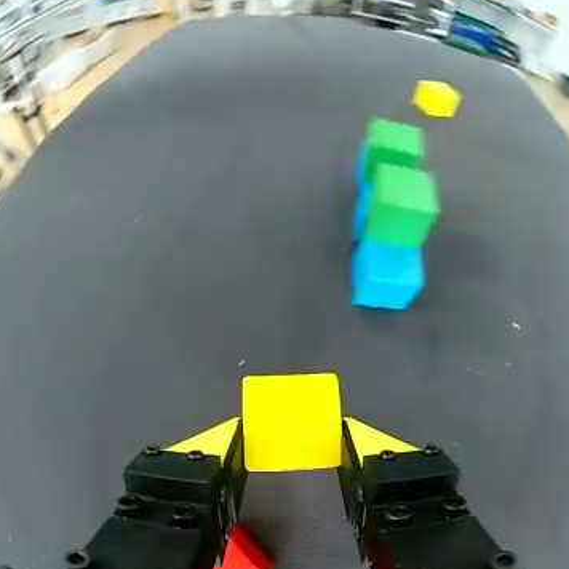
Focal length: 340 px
To crop the yellow cube located at x=288, y=411 out of this picture while leaving the green cube located at x=406, y=200 in, which edge, right or left, should the crop come from?
A. right
B. left
B.
Does a push to the left in the image carry the yellow cube located at x=288, y=411 away from or toward the green cube located at x=406, y=200?
A. away from
B. toward
A.
If the picture were flipped upside down, would the green cube located at x=406, y=200 be below the yellow cube located at x=288, y=411?
A. yes
B. no
A.
